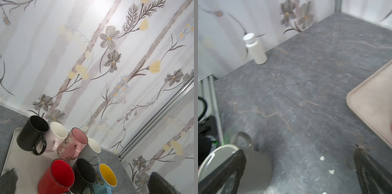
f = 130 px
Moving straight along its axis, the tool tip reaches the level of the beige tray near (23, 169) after 22.9cm.
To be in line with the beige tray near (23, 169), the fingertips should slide 18.4cm to the left.
